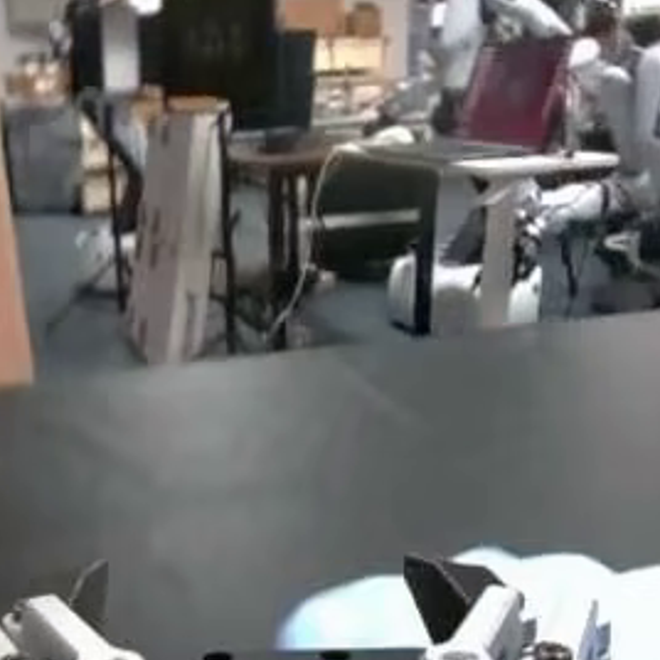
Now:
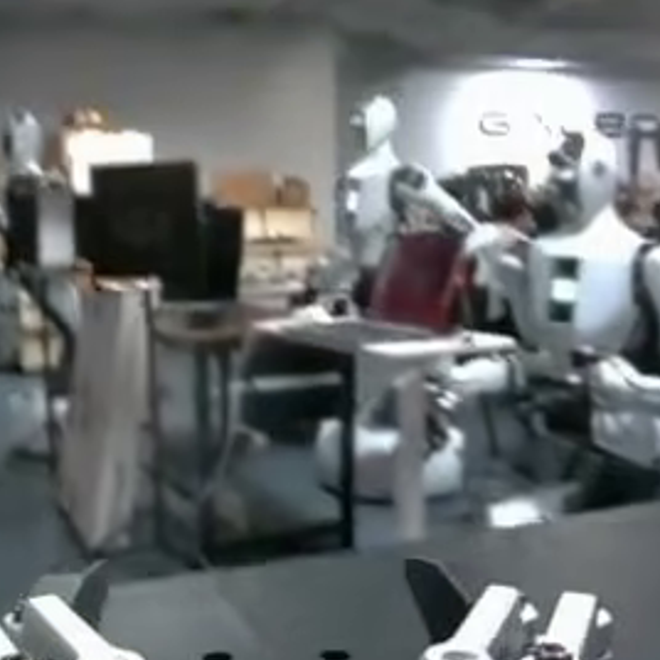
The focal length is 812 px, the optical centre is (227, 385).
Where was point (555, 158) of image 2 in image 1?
out of view
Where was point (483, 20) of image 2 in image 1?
out of view
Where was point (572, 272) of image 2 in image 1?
out of view
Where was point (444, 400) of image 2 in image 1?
[532, 227]
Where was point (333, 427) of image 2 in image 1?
[407, 263]
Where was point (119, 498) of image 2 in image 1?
[191, 328]
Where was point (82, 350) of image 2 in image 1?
[148, 184]
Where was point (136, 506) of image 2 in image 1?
[208, 335]
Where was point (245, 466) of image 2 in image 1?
[314, 303]
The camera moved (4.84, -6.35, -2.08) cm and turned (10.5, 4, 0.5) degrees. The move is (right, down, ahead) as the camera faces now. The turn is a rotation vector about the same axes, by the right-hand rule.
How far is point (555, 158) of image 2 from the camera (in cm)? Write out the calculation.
Same point in image 1: out of view, so can't triangulate
Estimated depth ≈ 194.3 cm
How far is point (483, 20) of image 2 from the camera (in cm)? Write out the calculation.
Same point in image 1: out of view, so can't triangulate
Estimated depth ≈ 695.5 cm
